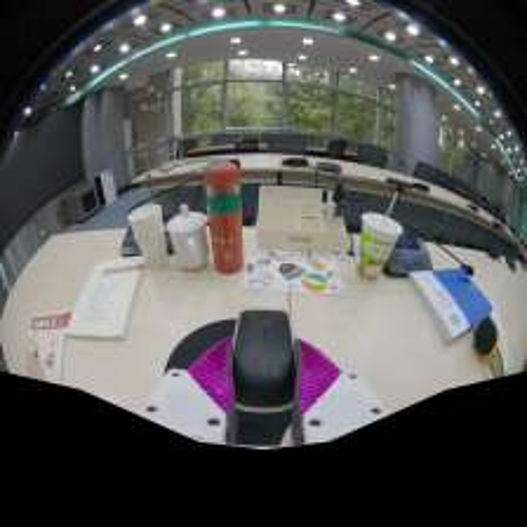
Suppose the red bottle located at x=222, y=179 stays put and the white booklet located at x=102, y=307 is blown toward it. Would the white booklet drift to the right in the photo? yes
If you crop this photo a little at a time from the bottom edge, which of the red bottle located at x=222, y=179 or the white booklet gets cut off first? the white booklet
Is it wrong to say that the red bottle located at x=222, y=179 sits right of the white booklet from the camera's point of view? no
